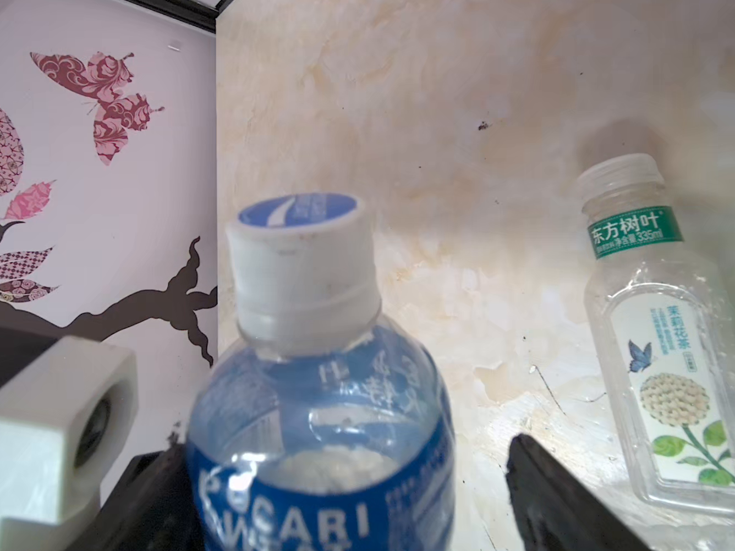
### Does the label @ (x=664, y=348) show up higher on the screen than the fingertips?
Yep.

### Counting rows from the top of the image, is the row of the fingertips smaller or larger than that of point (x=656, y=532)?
Smaller.

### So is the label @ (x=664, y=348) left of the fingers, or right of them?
right

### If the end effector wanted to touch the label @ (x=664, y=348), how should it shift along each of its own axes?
Right: 14.9 cm; down: 3.0 cm; forward: 7.1 cm.

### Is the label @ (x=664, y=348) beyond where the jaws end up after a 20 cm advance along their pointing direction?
Nope.

